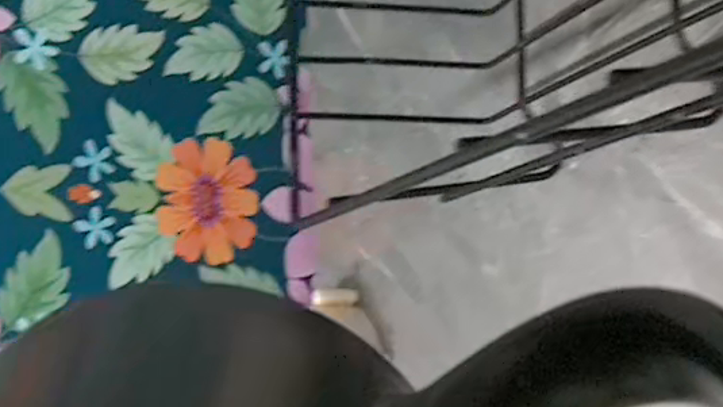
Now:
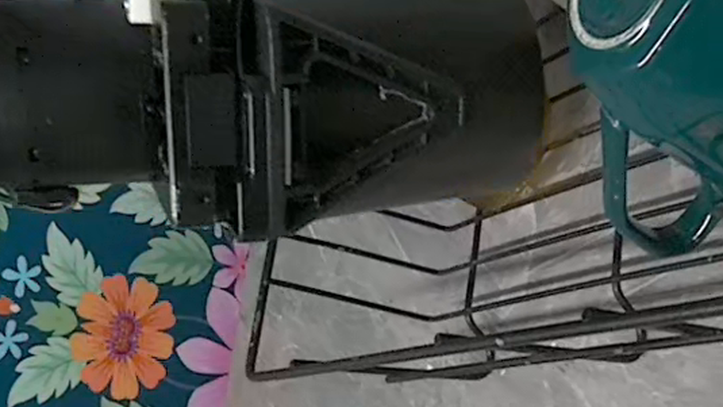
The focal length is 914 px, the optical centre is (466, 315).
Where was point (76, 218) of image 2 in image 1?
[132, 88]
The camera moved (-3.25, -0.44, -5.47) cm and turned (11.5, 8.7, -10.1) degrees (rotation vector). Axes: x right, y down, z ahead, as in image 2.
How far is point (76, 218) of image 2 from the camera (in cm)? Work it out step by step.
Same point in image 1: (132, 88)
Lens distortion: small, but non-square pixels can throw off triangulation
Depth by eye ≈ 80.8 cm
